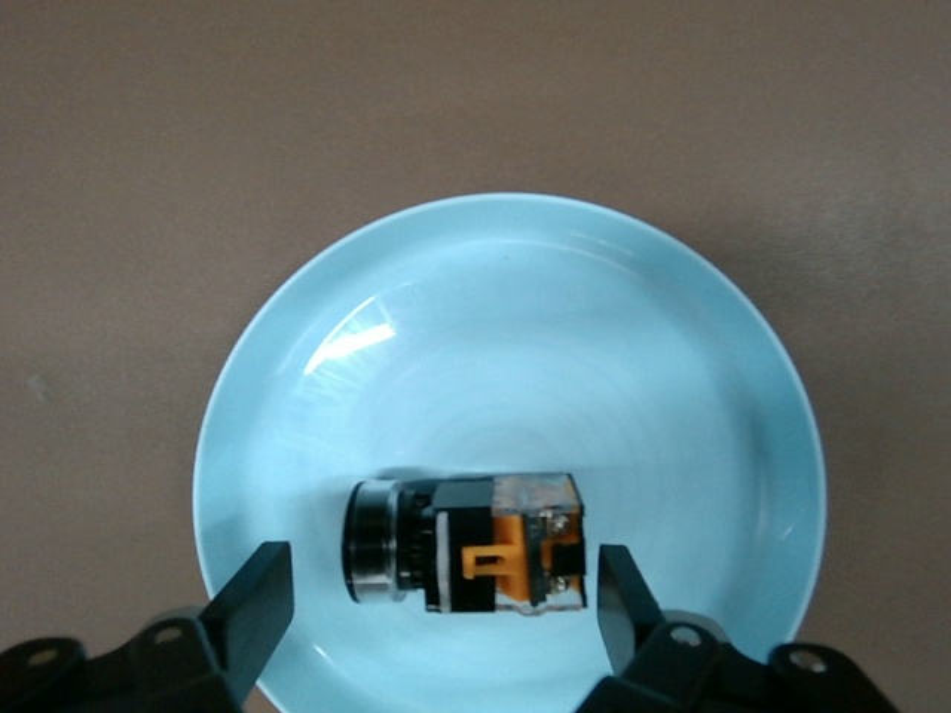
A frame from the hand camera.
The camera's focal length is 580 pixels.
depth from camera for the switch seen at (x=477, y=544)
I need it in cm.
Roughly 15.1 centimeters

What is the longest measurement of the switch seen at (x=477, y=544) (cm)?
Roughly 6.6 centimeters

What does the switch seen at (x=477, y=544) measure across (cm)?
Roughly 3.7 centimeters

